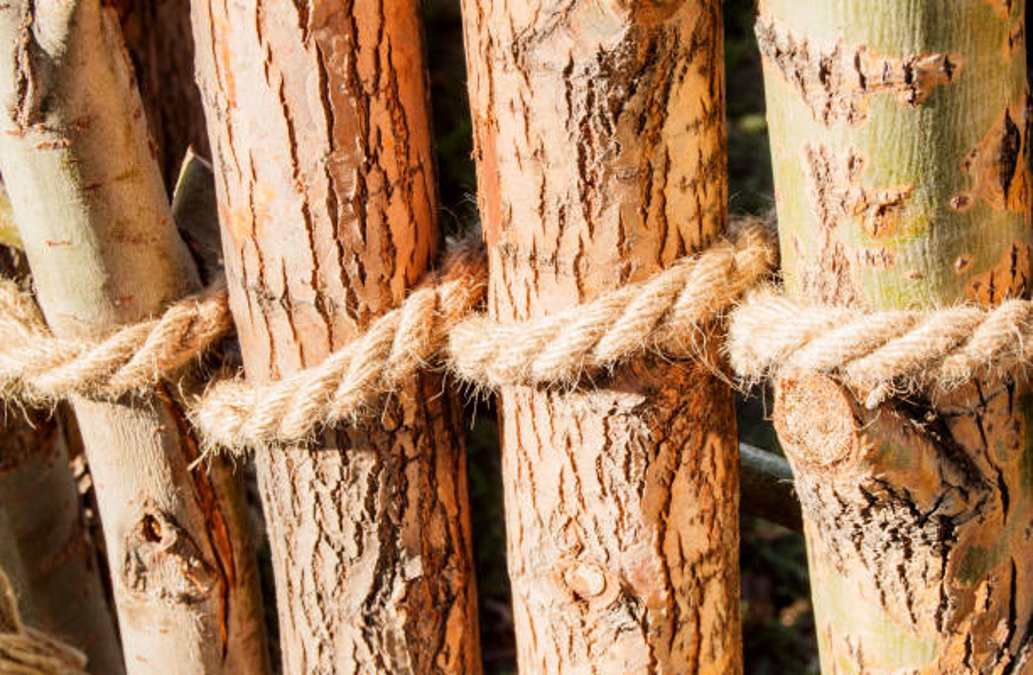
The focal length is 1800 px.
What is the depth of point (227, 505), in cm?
68.4
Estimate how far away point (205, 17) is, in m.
0.565
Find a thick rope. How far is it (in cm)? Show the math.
Location: (485, 345)
Edge pixels: (191, 415), (768, 269)
Size in pixels = sqrt((768 - 191)^2 + (415 - 269)^2) = 595 px
Physical size ≈ 19.0 cm
Depth = focal length * physical size / size in pixels = 1800 * 19.0 / 595 = 57.5 cm
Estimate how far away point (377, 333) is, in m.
0.583
